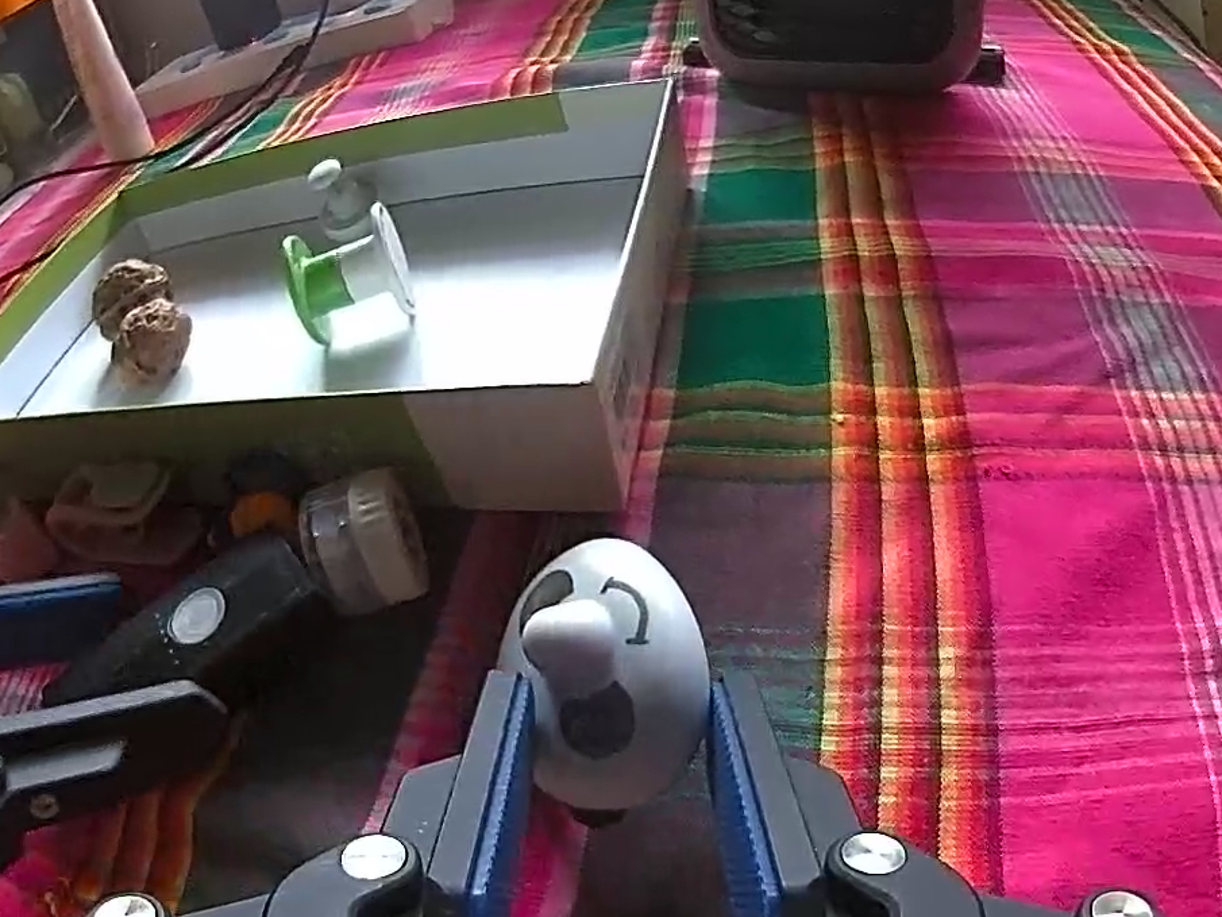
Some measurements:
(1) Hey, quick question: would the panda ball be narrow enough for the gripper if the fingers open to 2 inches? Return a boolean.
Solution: true
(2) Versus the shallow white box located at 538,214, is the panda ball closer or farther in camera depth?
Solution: closer
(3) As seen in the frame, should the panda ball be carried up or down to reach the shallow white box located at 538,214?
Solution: up
